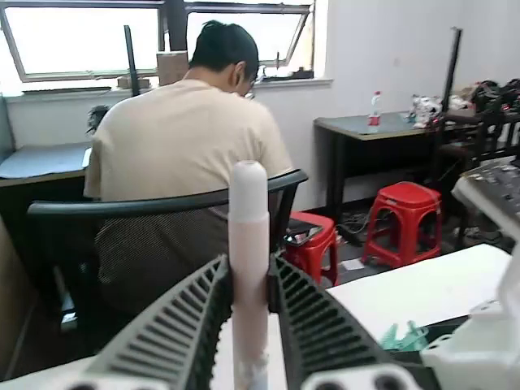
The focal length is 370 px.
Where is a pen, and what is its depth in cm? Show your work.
Location: (248, 203)
Endpoints: (232, 275), (266, 275)
Span in pixels = 266 − 232 = 34 px
Real span ≈ 1.1 cm
Depth = focal length × real span / span in pixels = 370 × 1.1 / 34 = 12.0 cm
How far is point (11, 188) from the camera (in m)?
1.32
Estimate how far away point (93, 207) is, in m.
0.59
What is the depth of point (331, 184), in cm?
259.7
